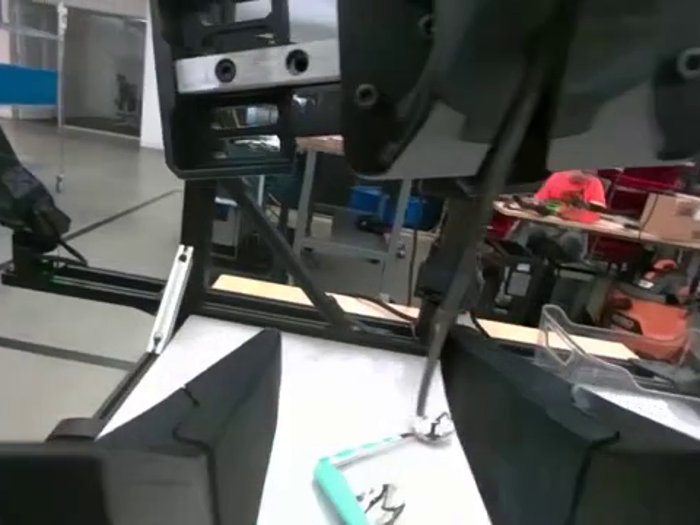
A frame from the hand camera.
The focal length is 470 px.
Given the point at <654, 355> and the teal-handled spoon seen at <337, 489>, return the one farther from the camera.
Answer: The point at <654, 355>.
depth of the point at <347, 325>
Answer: 682 mm.
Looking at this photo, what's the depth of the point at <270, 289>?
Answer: 802 mm.
